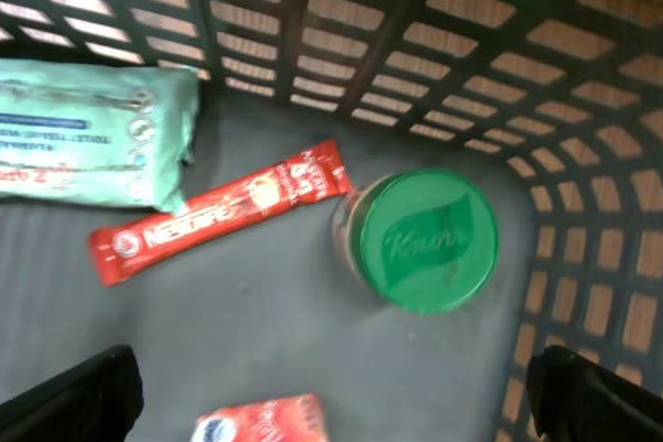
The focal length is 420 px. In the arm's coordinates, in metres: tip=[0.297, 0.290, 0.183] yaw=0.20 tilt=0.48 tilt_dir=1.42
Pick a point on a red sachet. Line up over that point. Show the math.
Red sachet: pixel (307, 178)
Going straight down, the gripper lands at: (292, 273)
Error right in the picture ≈ 0.008 m
Error up in the picture ≈ 0.059 m
Picture right, in the arm's axes = (cos(yaw), sin(yaw)) = (cos(0.20), sin(0.20)) = (0.980, 0.199)
Picture up, in the arm's axes = (-sin(yaw), cos(yaw)) = (-0.199, 0.980)
Move = error right × picture right + error up × picture up = 0.008 × (0.980, 0.199) + 0.059 × (-0.199, 0.980) = (-0.004, 0.059) m
Goal = tip + move = (0.297, 0.290) + (-0.004, 0.059) = (0.293, 0.349) m
Length of the move = √((-0.004)² + 0.059²) = 0.059 m
Lined up to begin with (within 0.02 m)? 0.059 ≥ 0.02, so no
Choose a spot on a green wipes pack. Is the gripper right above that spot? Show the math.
Green wipes pack: pixel (72, 132)
Going straight down, the gripper lands at: (292, 273)
Error right in the picture ≈ -0.113 m
Error up in the picture ≈ 0.077 m
Picture right, in the arm's axes = (cos(yaw), sin(yaw)) = (cos(0.20), sin(0.20)) = (0.980, 0.199)
Picture up, in the arm's axes = (-sin(yaw), cos(yaw)) = (-0.199, 0.980)
Move = error right × picture right + error up × picture up = -0.113 × (0.980, 0.199) + 0.077 × (-0.199, 0.980) = (-0.126, 0.053) m
Goal = tip + move = (0.297, 0.290) + (-0.126, 0.053) = (0.171, 0.343) m
Length of the move = √((-0.126)² + 0.053²) = 0.137 m
Lined up (within 0.02 m)? 0.137 ≥ 0.02, so no
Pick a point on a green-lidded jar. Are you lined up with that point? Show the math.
Green-lidded jar: pixel (414, 228)
Going straight down, the gripper lands at: (292, 273)
Error right in the picture ≈ 0.047 m
Error up in the picture ≈ 0.031 m
Picture right, in the arm's axes = (cos(yaw), sin(yaw)) = (cos(0.20), sin(0.20)) = (0.980, 0.199)
Picture up, in the arm's axes = (-sin(yaw), cos(yaw)) = (-0.199, 0.980)
Move = error right × picture right + error up × picture up = 0.047 × (0.980, 0.199) + 0.031 × (-0.199, 0.980) = (0.040, 0.040) m
Goal = tip + move = (0.297, 0.290) + (0.040, 0.040) = (0.337, 0.330) m
Length of the move = √(0.040² + 0.040²) = 0.057 m
Lined up (within 0.02 m)? 0.057 ≥ 0.02, so no
